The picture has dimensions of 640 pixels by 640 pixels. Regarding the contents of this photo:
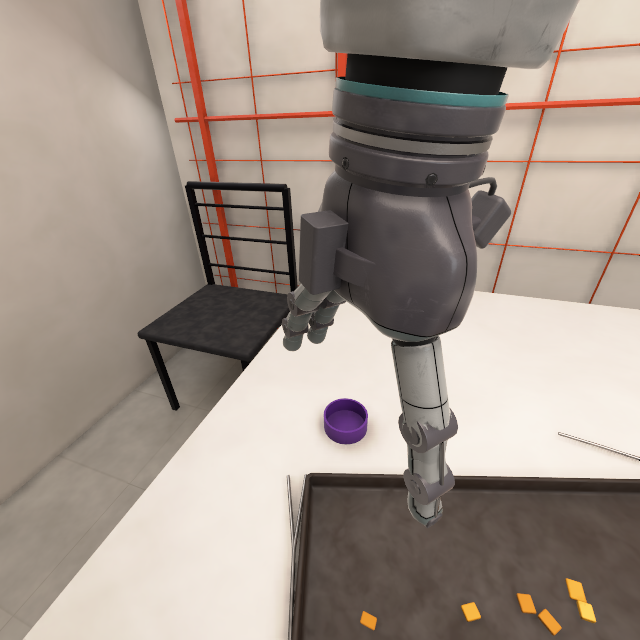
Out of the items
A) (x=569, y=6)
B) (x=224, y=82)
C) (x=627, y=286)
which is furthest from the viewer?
(x=224, y=82)

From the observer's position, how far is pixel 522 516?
20.10 inches

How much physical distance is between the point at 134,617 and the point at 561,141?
1640mm

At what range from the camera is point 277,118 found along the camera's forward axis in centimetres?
134.8

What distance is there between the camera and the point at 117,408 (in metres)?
1.74

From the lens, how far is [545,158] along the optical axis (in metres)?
1.17

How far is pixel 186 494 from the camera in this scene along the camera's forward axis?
56.3 centimetres

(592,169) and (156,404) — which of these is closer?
(592,169)

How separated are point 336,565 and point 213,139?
1.70 meters

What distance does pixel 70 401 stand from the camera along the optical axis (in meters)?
1.52

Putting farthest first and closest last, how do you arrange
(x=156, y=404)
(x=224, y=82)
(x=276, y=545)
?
(x=156, y=404) > (x=224, y=82) > (x=276, y=545)

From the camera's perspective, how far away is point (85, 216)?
145.8cm

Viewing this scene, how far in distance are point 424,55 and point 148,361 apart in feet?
7.02

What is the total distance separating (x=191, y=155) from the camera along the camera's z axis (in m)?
1.62

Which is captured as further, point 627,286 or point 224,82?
point 224,82

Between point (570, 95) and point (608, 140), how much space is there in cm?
20.0

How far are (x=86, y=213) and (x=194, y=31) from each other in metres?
0.90

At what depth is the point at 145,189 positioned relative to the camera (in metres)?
1.73

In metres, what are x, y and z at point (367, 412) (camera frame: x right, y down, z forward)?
(0.097, 0.188, 0.661)

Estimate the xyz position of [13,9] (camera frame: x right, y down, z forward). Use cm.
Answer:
(-106.0, -107.4, 112.4)

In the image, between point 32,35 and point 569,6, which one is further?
point 32,35

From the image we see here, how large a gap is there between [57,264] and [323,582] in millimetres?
1573

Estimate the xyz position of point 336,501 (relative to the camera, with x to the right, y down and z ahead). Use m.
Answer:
(0.027, 0.301, 0.540)
